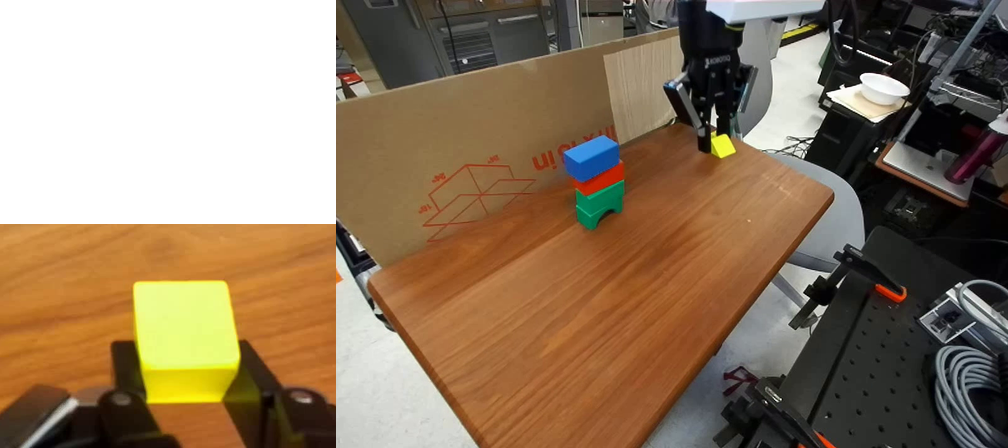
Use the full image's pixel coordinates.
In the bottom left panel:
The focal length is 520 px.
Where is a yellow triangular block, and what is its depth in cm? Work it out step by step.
Pixel: (186, 323)
Opposite edges: (185, 280), (189, 403)
Span in the image = sqrt((189 - 185)^2 + (403 - 280)^2) = 123 px
Actual span: about 3.9 cm
Depth = focal length * actual span / span in the image = 520 * 3.9 / 123 = 16.5 cm
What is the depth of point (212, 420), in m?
0.275
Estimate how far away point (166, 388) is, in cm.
15.7
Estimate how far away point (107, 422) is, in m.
0.117
